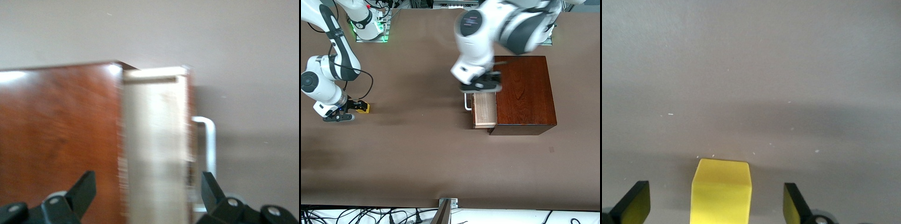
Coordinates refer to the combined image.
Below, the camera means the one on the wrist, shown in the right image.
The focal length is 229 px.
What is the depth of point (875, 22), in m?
0.207
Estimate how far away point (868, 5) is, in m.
0.205
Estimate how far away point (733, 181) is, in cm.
19.3
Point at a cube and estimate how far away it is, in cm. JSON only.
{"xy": [721, 206], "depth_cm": 18.7}
